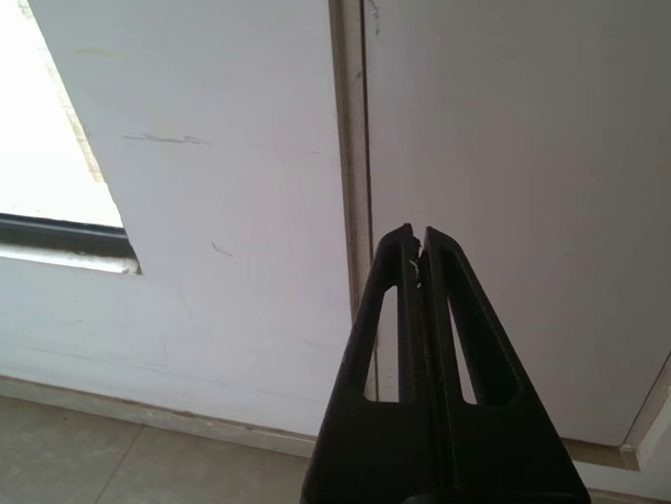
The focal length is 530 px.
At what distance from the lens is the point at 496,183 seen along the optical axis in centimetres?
71.4

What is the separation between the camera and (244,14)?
638 mm

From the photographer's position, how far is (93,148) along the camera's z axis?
826 millimetres

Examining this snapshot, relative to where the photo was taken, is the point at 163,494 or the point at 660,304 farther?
the point at 163,494

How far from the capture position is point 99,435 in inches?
51.97

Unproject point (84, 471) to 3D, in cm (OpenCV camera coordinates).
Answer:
(-58.4, 51.3, 124.8)

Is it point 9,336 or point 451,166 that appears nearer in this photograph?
point 451,166

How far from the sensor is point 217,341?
1055 millimetres

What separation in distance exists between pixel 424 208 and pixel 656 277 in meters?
0.352

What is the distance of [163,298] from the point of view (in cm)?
101.4

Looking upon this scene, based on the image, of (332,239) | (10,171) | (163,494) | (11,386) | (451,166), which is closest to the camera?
(451,166)

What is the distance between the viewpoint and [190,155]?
2.586ft

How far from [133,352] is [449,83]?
0.881 metres

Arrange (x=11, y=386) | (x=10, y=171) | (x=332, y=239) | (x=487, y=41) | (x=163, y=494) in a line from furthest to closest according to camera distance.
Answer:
(x=11, y=386), (x=163, y=494), (x=10, y=171), (x=332, y=239), (x=487, y=41)

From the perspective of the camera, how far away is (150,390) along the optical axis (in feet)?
4.074

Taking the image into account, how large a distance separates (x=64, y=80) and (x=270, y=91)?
301 millimetres

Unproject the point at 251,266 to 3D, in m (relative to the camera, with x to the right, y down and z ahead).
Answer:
(-0.141, 0.025, 0.900)

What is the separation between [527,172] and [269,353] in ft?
1.963

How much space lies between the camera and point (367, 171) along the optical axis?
76.0 cm

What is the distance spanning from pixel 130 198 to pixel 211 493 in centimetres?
70.0

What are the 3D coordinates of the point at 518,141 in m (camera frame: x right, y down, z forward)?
(0.236, -0.143, 0.669)

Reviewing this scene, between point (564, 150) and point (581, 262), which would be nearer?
point (564, 150)

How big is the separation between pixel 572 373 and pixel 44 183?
1015 mm
